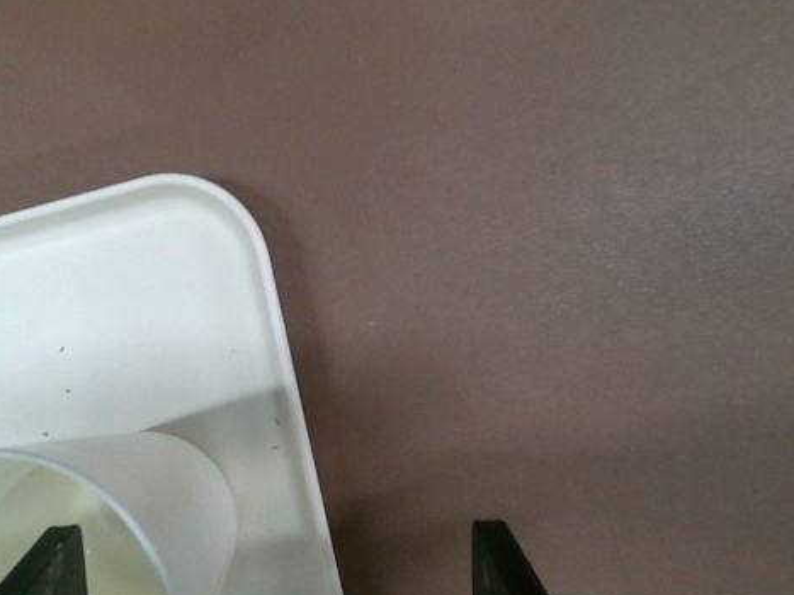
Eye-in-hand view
State the lateral offset of the tray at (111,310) with respect to the gripper tips. Round it.
2 inches to the left
How should I move — left/right, up/down — so the gripper aims at the cup? Round it.
1 inch to the left, 1 inch up
After a 5.4 inches push forward along its pointing axis, is the end effector still shy of the tray? (yes/no)
No
